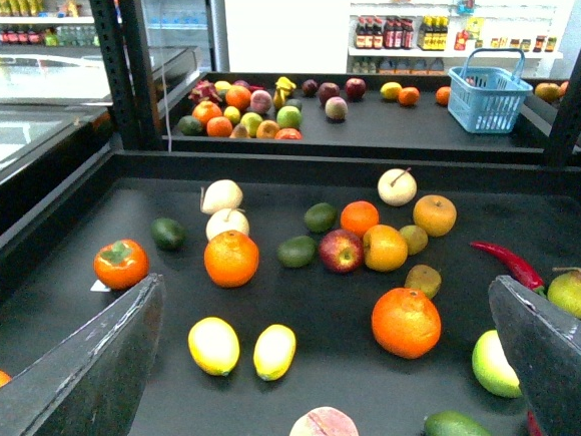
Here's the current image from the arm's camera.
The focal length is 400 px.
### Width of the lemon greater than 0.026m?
Yes.

